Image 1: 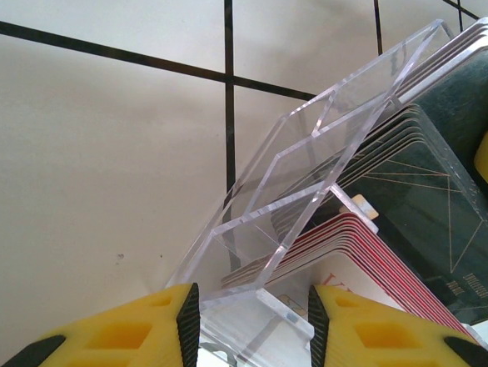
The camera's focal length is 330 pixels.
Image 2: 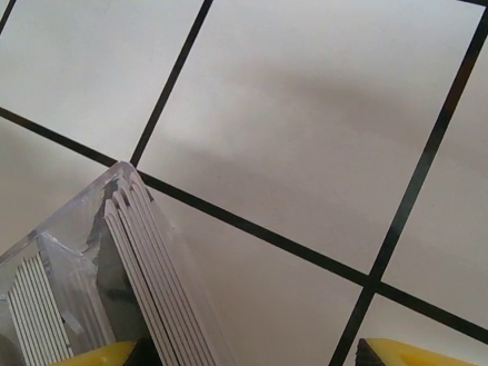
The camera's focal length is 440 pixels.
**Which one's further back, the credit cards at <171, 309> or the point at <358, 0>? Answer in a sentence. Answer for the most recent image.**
Of the pair the credit cards at <171, 309> and the point at <358, 0>, the one farther out is the point at <358, 0>.

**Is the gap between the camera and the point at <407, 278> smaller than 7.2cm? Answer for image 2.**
No.

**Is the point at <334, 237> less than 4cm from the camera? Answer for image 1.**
No.

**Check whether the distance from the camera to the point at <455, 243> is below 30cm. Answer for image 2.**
Yes.

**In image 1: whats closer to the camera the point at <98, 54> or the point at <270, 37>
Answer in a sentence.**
Of the point at <270, 37> and the point at <98, 54>, the one nearer the lens is the point at <98, 54>.

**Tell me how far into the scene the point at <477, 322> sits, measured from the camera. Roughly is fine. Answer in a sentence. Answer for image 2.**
The camera sees the point at <477, 322> at a depth of 13cm.

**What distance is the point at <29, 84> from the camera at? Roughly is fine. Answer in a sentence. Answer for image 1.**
The depth of the point at <29, 84> is 10cm.

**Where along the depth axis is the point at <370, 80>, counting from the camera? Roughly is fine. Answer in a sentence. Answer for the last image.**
Relative to the camera, the point at <370, 80> sits at a depth of 15cm.

